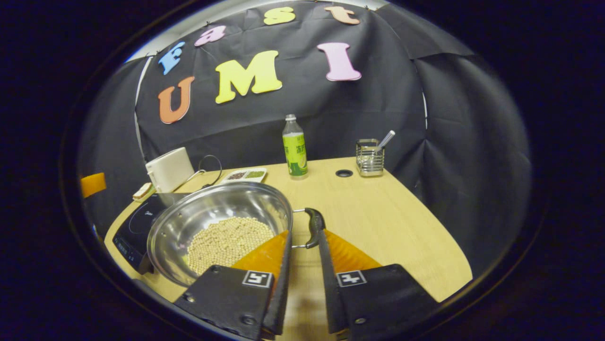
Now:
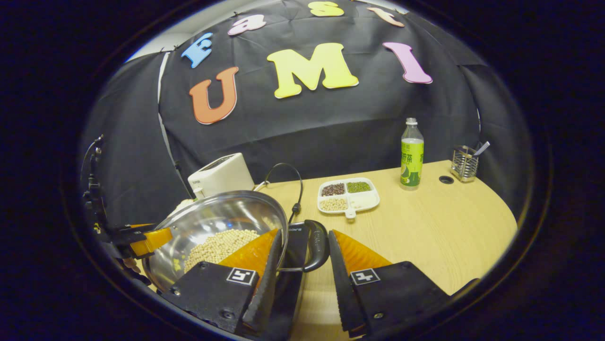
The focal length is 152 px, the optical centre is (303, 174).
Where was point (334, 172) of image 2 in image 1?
[256, 163]
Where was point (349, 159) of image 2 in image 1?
[268, 153]
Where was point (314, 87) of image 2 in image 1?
[244, 93]
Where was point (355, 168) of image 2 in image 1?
[274, 161]
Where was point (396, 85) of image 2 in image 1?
[317, 84]
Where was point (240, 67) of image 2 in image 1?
[196, 76]
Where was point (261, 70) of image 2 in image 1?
[209, 79]
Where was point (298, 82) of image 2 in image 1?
[233, 89]
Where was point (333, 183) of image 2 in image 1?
[240, 171]
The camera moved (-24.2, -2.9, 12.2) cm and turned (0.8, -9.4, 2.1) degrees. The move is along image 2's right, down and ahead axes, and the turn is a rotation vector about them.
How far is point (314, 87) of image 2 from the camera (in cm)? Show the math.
In image 1: (244, 93)
Lens distortion: too large to triangulate
Depth by eye ≈ 53.2 cm
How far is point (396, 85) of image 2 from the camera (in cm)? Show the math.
In image 1: (317, 84)
Lens distortion: too large to triangulate
Depth by eye ≈ 44.0 cm
